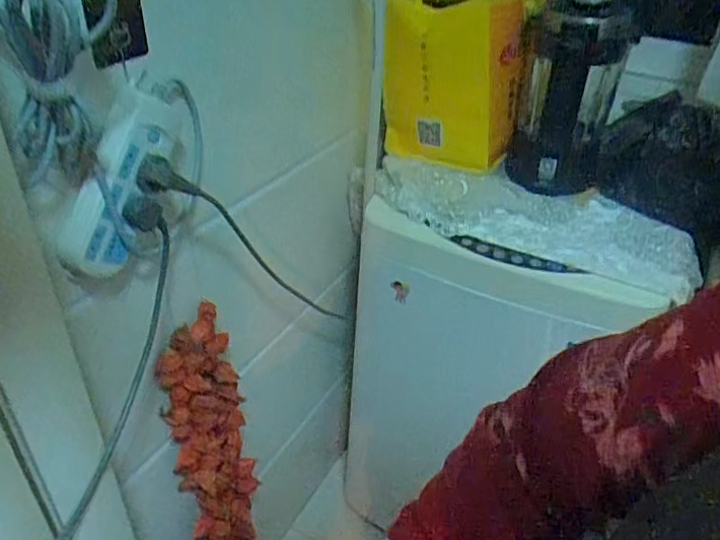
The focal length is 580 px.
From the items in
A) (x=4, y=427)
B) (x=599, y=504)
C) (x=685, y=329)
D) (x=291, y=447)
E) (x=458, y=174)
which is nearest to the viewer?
(x=685, y=329)

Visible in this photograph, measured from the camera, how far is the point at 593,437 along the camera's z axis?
0.937 feet

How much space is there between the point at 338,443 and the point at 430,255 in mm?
685

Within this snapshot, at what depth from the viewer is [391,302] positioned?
3.261ft

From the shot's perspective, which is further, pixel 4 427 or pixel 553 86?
pixel 553 86

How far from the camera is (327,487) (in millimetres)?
1432

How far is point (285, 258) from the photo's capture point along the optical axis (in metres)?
0.972

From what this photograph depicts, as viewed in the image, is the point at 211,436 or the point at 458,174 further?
the point at 458,174

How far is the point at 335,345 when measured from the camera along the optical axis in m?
1.219

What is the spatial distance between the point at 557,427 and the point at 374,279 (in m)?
0.679

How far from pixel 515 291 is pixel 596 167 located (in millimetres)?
314

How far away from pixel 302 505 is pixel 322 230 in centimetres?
72.7

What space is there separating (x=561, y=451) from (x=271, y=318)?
0.804 metres

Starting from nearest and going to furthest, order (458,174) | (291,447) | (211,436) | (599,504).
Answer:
(599,504)
(211,436)
(458,174)
(291,447)

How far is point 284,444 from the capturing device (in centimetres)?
134.4

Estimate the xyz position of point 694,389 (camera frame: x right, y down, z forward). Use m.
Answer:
(0.138, 0.049, 0.242)

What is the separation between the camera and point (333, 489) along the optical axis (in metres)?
1.428

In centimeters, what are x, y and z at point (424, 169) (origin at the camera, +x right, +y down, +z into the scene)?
(11.4, -17.9, 103.4)

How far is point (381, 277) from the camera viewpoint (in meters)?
0.967

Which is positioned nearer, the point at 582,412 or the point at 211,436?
the point at 582,412

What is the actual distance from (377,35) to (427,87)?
0.609 feet

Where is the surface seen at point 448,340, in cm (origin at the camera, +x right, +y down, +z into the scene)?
(15.0, 11.9, 98.8)

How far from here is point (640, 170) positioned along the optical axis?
3.205ft
